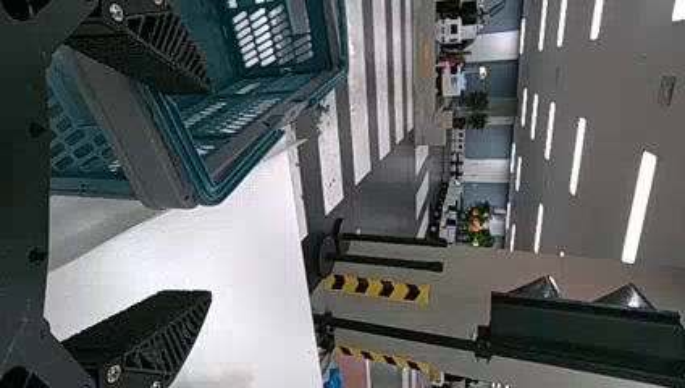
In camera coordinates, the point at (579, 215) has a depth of 17.8 feet.
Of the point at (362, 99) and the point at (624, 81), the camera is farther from the point at (624, 81).
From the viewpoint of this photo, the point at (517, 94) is 42.8 feet away.
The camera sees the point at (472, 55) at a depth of 44.0 feet.
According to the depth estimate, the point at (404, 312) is 8.5 feet from the camera.
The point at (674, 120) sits 9.9 feet from the camera.
